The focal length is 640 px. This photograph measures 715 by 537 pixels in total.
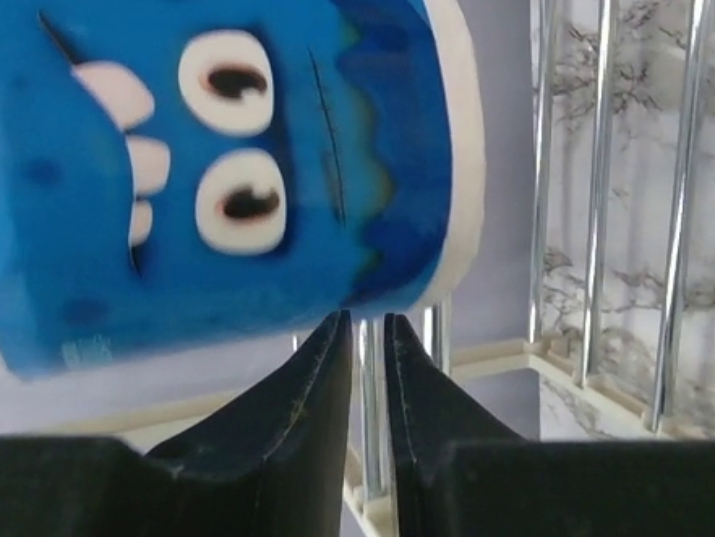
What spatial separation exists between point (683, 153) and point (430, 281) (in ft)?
0.74

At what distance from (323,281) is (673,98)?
0.27m

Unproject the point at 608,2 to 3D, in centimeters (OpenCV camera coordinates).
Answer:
(14.4, -15.3, 35.1)

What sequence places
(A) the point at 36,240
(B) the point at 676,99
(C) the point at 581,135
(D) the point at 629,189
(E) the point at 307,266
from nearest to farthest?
1. (A) the point at 36,240
2. (E) the point at 307,266
3. (B) the point at 676,99
4. (D) the point at 629,189
5. (C) the point at 581,135

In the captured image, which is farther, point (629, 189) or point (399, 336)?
point (629, 189)

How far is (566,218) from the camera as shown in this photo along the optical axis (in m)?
0.42

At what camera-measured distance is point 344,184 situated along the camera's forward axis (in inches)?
5.50

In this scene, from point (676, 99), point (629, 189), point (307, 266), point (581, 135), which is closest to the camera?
point (307, 266)

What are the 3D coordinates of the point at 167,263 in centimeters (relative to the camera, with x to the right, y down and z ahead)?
(-3.8, -0.1, 13.1)

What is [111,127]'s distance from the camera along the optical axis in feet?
0.40

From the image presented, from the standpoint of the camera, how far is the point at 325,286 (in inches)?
5.83

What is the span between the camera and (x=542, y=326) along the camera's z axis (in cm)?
45.9

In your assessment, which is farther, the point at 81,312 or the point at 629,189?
the point at 629,189

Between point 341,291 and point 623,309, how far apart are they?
285mm

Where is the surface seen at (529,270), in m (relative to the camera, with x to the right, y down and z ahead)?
(0.134, 0.001, 0.490)

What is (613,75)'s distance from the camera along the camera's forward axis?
0.36 m

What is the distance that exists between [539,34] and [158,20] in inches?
14.10

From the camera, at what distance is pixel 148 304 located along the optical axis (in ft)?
0.44

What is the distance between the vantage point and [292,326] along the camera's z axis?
156 mm

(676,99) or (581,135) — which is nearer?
(676,99)

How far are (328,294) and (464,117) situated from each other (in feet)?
0.17

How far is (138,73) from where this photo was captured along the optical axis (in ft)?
0.40

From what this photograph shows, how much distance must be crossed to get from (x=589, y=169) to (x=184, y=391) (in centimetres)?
29.4
